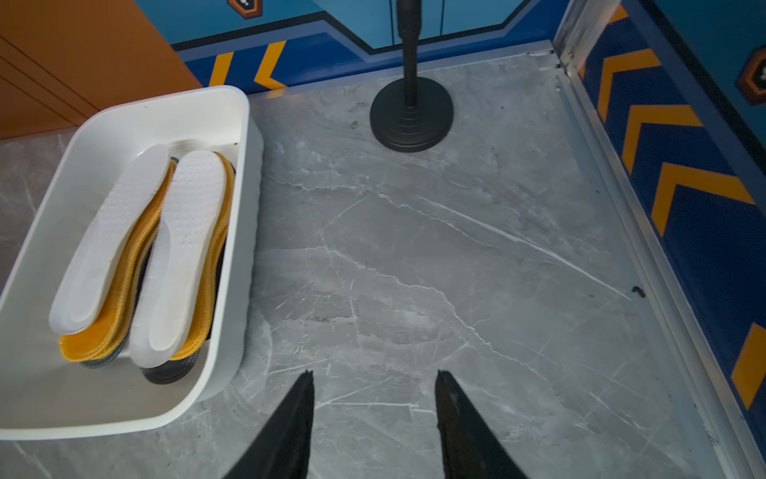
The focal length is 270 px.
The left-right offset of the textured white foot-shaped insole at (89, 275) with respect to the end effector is 0.315 meters to the left.
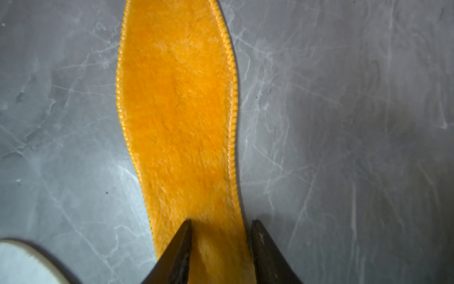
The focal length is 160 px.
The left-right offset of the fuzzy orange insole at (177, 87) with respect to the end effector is 0.031 meters to the left.
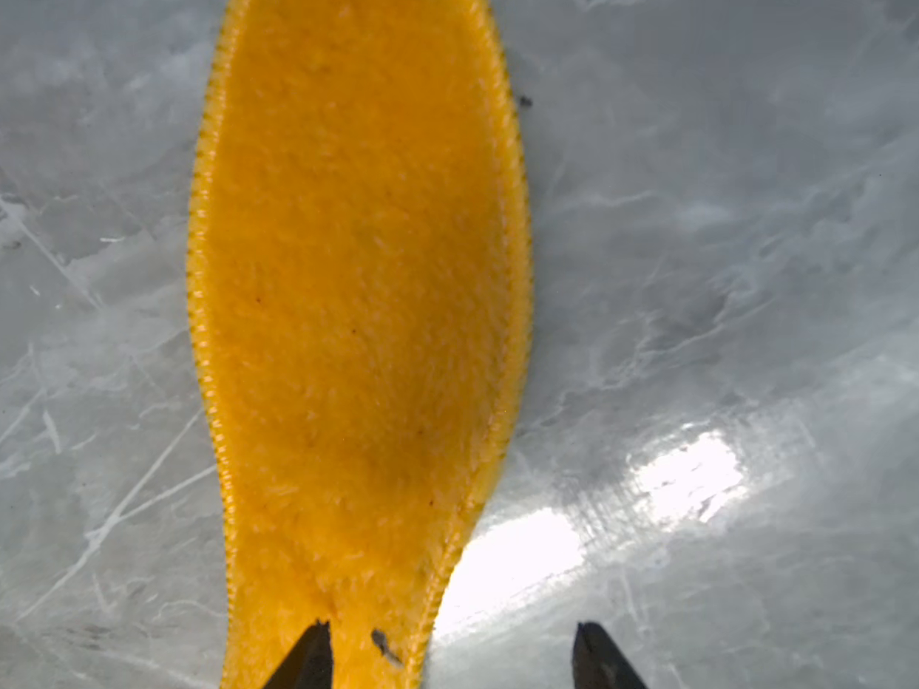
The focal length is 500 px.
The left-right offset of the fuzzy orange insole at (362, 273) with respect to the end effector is 0.022 meters to the left.
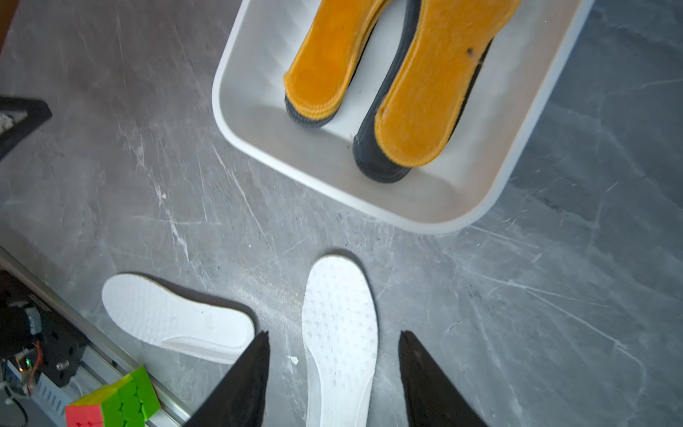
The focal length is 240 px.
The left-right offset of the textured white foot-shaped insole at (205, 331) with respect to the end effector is 0.155 meters to the left.
